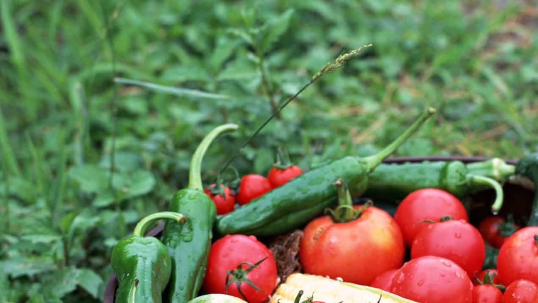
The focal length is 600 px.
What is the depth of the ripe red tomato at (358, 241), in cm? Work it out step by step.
Edge pixels: (299, 245), (404, 245)
Real size ≈ 33.9 cm
Size in the image = 404 - 299 = 105 px
Depth = focal length * real size / size in the image = 600 * 33.9 / 105 = 193.7 cm
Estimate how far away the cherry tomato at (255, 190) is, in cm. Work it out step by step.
Edge pixels: (235, 200), (269, 182)
Real size ≈ 13.9 cm
Size in the image = sqrt((269 - 235)^2 + (200 - 182)^2) = 38 px
Depth = focal length * real size / size in the image = 600 * 13.9 / 38 = 219.5 cm
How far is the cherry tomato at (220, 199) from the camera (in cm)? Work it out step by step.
Edge pixels: (213, 183), (229, 212)
Real size ≈ 11.6 cm
Size in the image = sqrt((229 - 213)^2 + (212 - 183)^2) = 33 px
Depth = focal length * real size / size in the image = 600 * 11.6 / 33 = 210.9 cm
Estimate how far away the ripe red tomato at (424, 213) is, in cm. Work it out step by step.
Edge pixels: (398, 225), (459, 199)
Real size ≈ 22.5 cm
Size in the image = sqrt((459 - 398)^2 + (225 - 199)^2) = 66 px
Depth = focal length * real size / size in the image = 600 * 22.5 / 66 = 204.5 cm
